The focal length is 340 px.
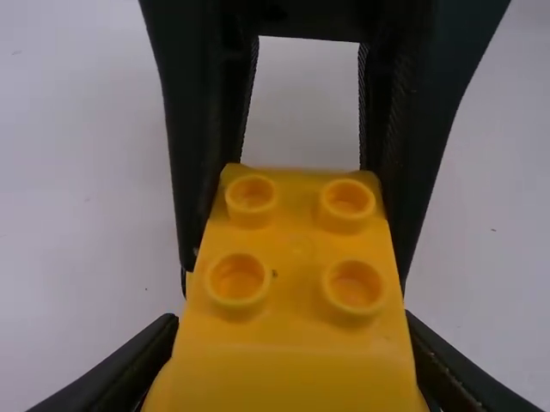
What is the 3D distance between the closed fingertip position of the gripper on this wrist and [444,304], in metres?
0.06

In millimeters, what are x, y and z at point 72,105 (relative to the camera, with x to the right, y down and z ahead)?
(-117, -58, 185)

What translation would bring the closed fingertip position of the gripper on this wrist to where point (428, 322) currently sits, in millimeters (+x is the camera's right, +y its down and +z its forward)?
(47, 3, 14)

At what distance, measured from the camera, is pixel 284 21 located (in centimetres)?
10.2

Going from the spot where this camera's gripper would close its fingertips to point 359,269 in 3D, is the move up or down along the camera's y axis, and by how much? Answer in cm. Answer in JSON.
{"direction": "up", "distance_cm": 2.4}

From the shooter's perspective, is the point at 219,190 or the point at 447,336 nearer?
the point at 219,190

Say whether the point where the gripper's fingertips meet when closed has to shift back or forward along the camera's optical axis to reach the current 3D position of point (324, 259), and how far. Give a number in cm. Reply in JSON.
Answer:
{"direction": "back", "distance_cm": 3.3}

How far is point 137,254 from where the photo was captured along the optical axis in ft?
0.40

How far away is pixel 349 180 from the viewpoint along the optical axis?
68 millimetres

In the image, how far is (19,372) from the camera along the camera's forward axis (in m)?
0.10

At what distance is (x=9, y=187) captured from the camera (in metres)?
0.14

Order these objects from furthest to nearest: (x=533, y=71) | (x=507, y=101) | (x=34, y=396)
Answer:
(x=533, y=71) → (x=507, y=101) → (x=34, y=396)

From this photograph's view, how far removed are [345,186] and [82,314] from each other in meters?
0.10

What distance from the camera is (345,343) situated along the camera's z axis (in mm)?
52

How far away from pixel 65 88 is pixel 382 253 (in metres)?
0.21

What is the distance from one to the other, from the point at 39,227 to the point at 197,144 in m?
0.10

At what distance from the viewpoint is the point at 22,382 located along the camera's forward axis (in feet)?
0.31

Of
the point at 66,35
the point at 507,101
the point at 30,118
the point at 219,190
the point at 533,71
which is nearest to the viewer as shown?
the point at 219,190

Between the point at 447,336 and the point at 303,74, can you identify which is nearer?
the point at 447,336

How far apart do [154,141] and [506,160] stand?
0.569 ft

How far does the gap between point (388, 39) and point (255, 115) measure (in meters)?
0.10

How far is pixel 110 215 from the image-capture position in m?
0.14

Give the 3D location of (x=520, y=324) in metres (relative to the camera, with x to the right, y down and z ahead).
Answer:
(0.078, 0.038, 0.109)

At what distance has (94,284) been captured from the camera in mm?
115

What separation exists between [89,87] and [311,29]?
0.16 m

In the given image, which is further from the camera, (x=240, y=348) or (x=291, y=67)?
(x=291, y=67)

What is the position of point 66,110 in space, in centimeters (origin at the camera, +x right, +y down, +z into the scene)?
(-11.8, -5.4, 18.2)
